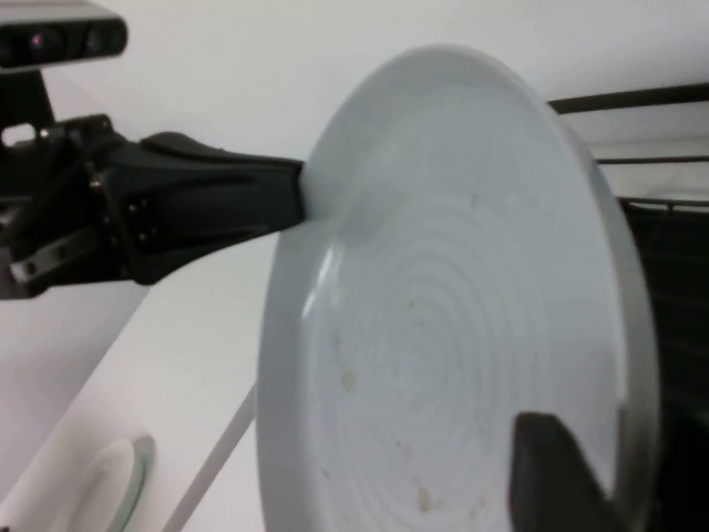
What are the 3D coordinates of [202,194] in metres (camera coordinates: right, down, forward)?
(-0.057, -0.033, 0.255)

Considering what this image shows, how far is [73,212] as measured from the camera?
0.829 feet

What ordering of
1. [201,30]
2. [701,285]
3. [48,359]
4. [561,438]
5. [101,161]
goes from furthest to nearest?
[48,359] → [201,30] → [701,285] → [101,161] → [561,438]

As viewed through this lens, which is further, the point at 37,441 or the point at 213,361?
the point at 37,441

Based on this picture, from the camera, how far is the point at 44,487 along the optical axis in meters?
1.011

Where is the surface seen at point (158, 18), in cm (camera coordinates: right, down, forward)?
(-21.1, -28.7, 74.1)

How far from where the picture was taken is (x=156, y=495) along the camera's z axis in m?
0.740

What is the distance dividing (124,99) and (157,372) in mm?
387

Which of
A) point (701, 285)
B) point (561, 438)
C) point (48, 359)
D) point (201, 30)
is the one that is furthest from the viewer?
point (48, 359)

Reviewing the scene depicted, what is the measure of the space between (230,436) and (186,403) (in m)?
0.138

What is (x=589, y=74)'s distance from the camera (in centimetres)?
51.6

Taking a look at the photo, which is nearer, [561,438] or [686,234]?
[561,438]

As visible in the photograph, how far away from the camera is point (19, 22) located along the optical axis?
0.919ft

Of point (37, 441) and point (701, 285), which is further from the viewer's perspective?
point (37, 441)

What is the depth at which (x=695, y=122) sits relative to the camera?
45.2 centimetres

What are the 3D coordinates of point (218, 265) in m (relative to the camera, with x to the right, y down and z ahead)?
(-0.194, -0.022, 0.974)

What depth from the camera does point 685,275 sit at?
39.2 centimetres

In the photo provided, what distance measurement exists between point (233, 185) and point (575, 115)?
15.10 inches

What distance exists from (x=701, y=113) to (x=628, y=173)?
0.191 ft

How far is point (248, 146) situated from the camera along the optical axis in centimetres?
89.3

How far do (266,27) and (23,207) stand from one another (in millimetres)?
478

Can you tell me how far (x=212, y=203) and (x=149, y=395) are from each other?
2.337 feet

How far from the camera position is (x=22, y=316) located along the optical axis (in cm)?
105.9
